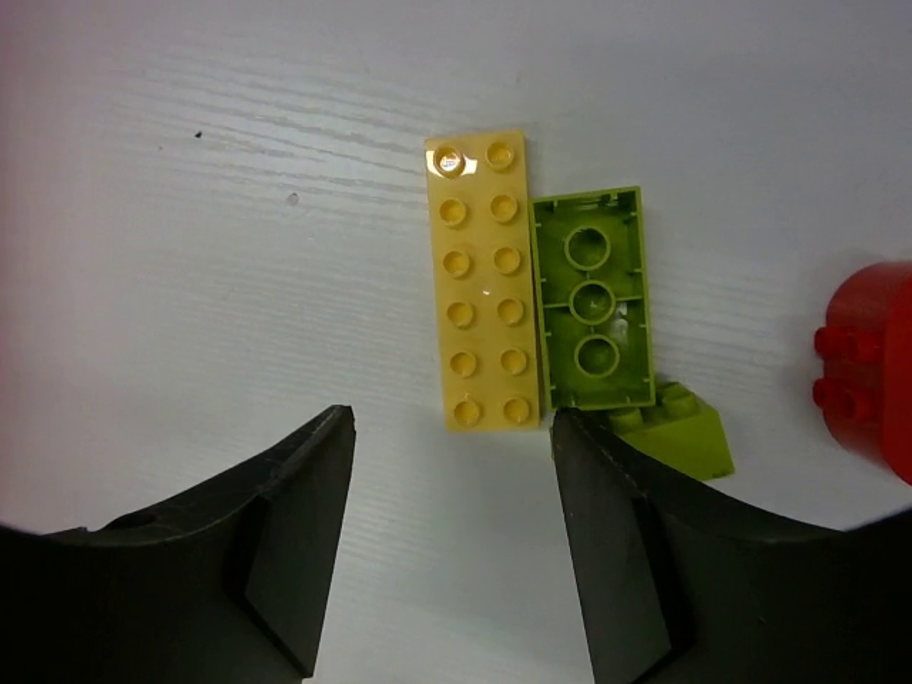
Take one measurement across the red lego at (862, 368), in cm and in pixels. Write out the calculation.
Physical span ≈ 5.4 cm
Edges: (862, 270), (862, 455)
Apparent span = 455 - 270 = 185 px
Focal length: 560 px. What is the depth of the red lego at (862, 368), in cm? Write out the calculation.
Depth = focal length * physical span / apparent span = 560 * 5.4 / 185 = 16.3 cm
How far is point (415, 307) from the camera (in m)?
0.192
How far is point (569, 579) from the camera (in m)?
0.195
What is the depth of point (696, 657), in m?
0.065
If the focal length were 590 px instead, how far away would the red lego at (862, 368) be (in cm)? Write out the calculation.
Depth = focal length * physical span / apparent span = 590 * 5.4 / 185 = 17.2 cm
